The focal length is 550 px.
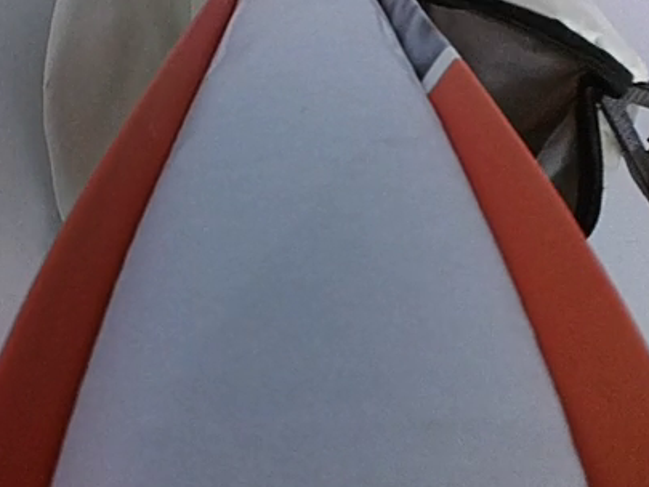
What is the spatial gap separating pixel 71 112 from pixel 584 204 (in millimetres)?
244

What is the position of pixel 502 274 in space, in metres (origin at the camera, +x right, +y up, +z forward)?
(0.025, -0.005, 0.075)

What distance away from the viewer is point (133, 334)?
68 mm

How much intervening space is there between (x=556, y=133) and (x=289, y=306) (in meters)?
0.221

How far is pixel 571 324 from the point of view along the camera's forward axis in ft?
0.218

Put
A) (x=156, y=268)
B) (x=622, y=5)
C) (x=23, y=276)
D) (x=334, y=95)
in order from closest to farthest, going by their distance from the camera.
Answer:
1. (x=156, y=268)
2. (x=334, y=95)
3. (x=23, y=276)
4. (x=622, y=5)

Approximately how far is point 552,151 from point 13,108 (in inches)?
9.77

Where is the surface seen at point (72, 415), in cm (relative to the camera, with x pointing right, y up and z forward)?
(-3.1, -2.1, 6.0)

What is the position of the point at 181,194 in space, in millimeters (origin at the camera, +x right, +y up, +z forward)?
(-23, 8, 86)

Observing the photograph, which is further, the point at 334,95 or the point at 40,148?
the point at 40,148

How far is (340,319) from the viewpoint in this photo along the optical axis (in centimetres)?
6.9

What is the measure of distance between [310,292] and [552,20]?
7.49 inches

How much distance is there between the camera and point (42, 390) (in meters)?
0.060

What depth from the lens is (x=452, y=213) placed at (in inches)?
3.30

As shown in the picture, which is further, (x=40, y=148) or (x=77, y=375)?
(x=40, y=148)

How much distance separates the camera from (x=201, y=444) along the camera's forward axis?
56 mm

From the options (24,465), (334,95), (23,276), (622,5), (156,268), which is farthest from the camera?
(622,5)

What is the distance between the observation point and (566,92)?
0.780 ft

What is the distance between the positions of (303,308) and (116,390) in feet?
0.086

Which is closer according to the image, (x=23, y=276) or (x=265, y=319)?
(x=265, y=319)

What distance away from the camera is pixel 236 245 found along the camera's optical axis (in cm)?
7.8

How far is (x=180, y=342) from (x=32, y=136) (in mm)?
189

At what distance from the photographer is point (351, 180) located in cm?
9.0
